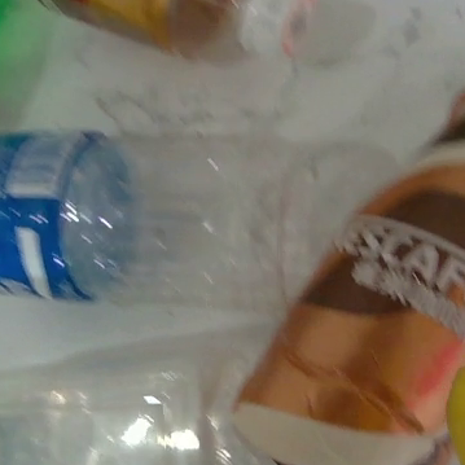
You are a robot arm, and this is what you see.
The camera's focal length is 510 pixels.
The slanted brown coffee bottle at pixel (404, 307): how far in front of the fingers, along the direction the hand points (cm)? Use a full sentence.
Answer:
The fingertips would draw even with the slanted brown coffee bottle at pixel (404, 307) after a forward move of 4.0 centimetres.
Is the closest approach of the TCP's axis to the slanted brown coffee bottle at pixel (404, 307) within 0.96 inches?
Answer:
no
